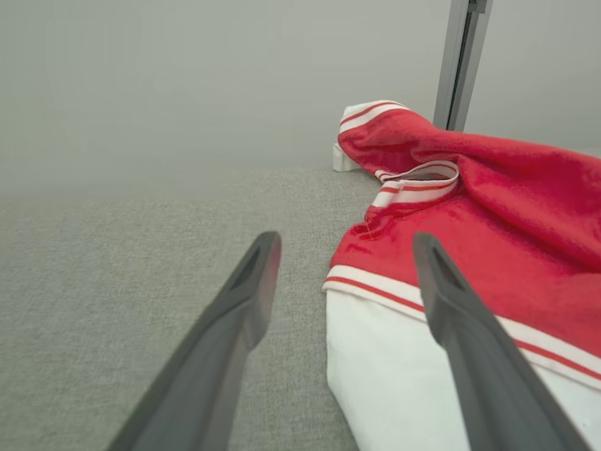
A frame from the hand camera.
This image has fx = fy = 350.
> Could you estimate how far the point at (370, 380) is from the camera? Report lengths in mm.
151 millimetres
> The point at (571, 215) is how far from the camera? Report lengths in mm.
211 millimetres
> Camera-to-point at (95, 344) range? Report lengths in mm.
197 millimetres
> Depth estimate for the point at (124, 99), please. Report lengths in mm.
605 millimetres
